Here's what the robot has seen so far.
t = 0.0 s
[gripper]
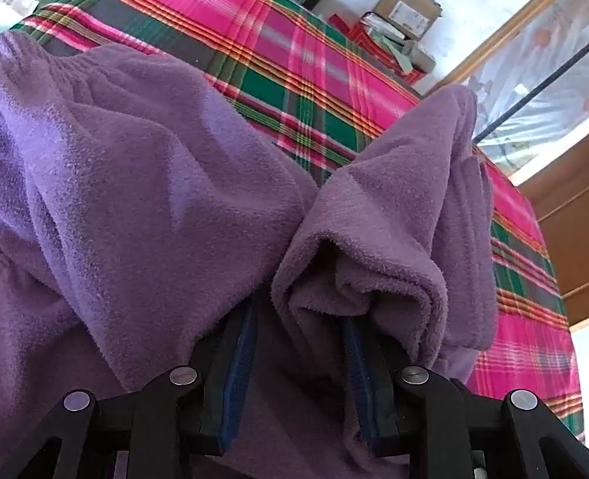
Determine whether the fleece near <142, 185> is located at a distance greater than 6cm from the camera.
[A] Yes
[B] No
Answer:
[A] Yes
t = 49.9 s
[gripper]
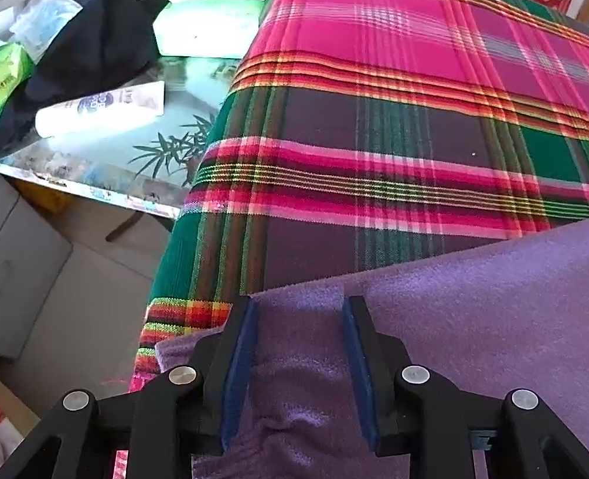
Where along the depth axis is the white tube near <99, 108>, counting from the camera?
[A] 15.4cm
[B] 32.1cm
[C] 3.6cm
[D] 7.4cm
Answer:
[B] 32.1cm
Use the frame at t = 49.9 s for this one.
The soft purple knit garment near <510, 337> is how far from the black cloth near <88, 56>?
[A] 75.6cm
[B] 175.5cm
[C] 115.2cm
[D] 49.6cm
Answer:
[D] 49.6cm
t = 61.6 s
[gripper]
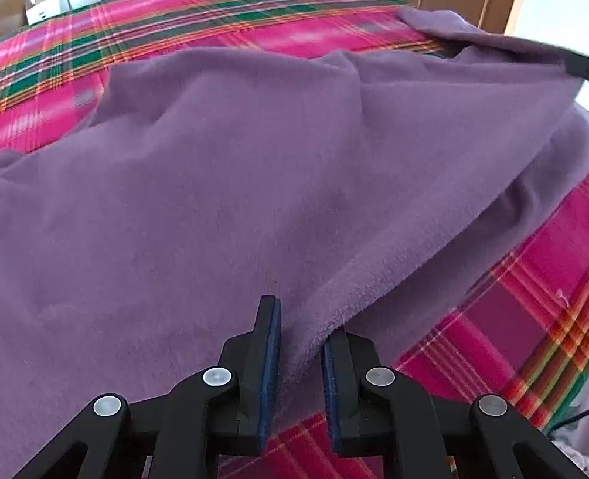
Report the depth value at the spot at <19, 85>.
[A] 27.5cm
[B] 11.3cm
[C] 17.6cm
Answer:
[A] 27.5cm
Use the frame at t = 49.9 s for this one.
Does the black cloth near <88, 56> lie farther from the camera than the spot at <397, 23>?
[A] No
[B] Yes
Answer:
[B] Yes
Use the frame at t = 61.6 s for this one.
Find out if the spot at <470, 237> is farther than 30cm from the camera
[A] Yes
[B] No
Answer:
[B] No
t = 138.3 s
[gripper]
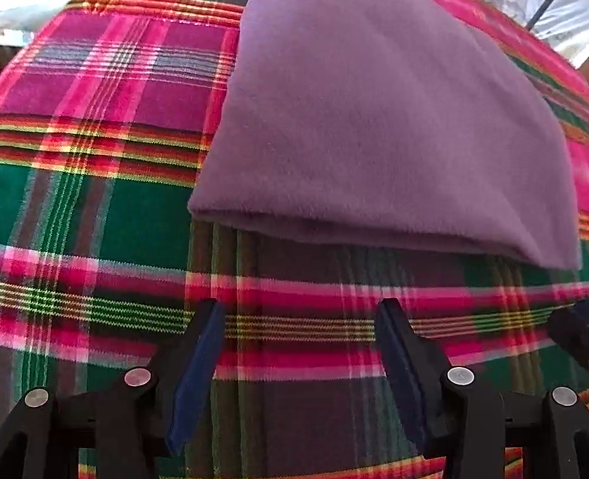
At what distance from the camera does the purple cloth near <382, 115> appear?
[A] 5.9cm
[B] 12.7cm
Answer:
[B] 12.7cm
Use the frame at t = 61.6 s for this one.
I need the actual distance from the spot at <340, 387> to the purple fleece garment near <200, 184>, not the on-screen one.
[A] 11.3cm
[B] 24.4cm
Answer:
[A] 11.3cm
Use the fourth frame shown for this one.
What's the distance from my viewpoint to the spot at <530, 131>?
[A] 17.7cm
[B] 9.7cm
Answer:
[A] 17.7cm
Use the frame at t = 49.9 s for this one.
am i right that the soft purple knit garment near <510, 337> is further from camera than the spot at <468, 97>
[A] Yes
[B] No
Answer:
[B] No
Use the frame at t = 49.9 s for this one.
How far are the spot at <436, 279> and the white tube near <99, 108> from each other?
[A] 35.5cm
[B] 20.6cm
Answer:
[A] 35.5cm
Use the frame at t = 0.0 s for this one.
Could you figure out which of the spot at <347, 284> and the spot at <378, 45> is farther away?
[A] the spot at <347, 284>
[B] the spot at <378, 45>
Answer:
[B] the spot at <378, 45>
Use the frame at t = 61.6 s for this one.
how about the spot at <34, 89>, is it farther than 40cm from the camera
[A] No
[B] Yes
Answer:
[A] No
